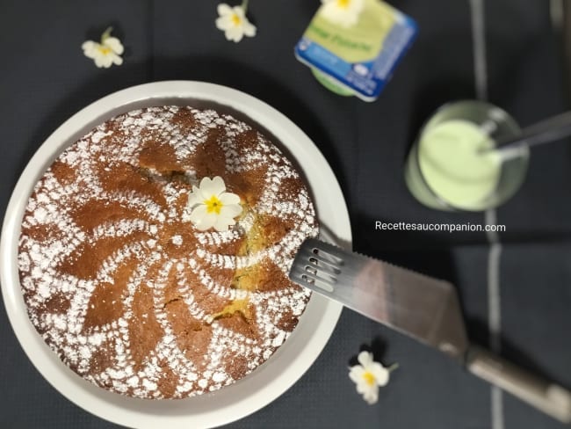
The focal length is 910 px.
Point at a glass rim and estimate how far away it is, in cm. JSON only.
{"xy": [422, 132], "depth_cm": 65.3}
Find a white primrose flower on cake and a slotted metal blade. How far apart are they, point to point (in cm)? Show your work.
White primrose flower on cake: at (213, 205), depth ≈ 61.4 cm
Slotted metal blade: at (384, 294), depth ≈ 63.7 cm
Gap in the image plane ≈ 13.4 cm
Depth gap = 63.7 - 61.4 = 2.3 cm
Straight-line distance = √(gap in the image plane² + depth gap²) = √(13.4² + 2.3²) = 13.6 cm
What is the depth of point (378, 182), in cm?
69.6
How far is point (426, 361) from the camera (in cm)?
67.7
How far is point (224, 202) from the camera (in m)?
0.62
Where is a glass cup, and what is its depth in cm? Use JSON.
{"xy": [465, 158], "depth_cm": 63.3}
